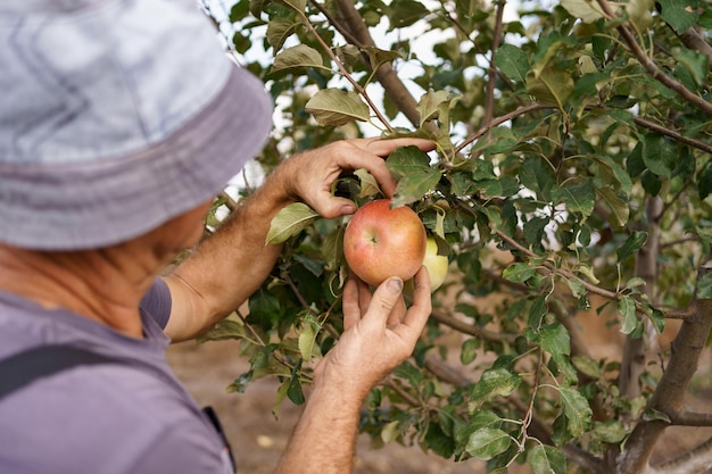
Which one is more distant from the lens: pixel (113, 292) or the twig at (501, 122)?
The twig at (501, 122)
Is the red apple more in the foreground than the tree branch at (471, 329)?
Yes
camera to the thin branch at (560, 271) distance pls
Approx. 1061mm
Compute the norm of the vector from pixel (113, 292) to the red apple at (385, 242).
Approx. 288mm
